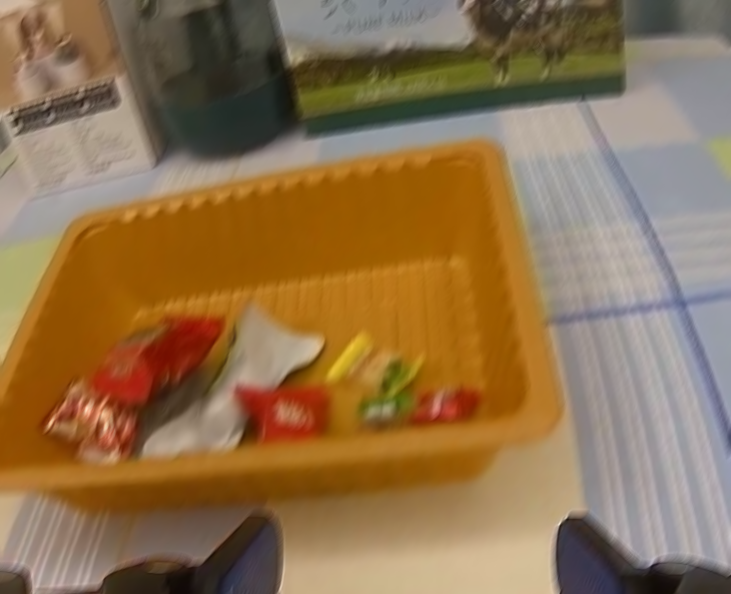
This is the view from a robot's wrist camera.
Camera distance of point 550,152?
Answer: 54.1 cm
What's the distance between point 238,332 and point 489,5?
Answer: 34.2 cm
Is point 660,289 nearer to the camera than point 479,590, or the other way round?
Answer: point 479,590
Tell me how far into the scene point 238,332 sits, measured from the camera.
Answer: 39.1 cm
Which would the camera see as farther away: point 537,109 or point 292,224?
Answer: point 537,109
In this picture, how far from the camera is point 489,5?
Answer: 55.9 cm
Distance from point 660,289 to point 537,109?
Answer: 25.0 cm
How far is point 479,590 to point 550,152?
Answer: 35.3 cm
